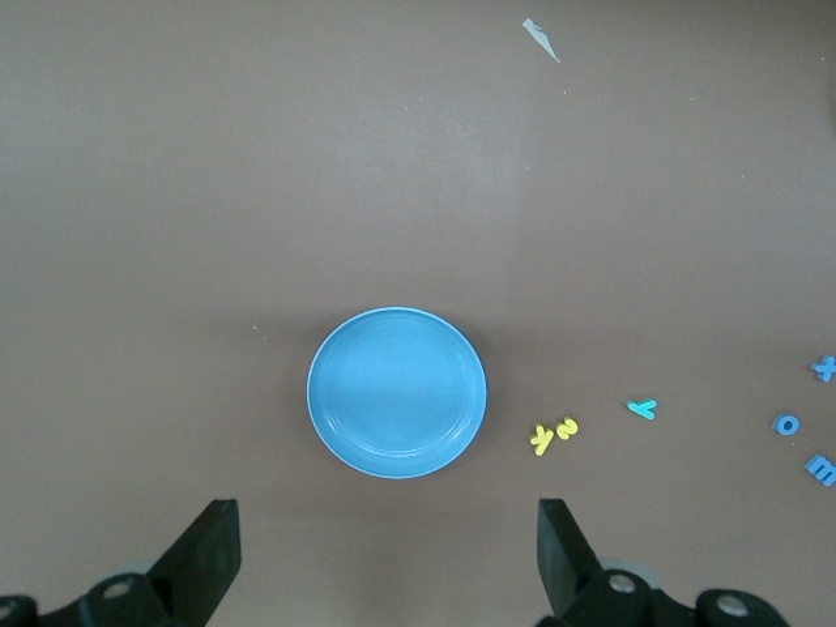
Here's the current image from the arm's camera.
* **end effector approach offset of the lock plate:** Can't see any lock plate.
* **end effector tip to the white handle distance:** Not in the image.
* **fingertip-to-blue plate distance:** 41 centimetres.
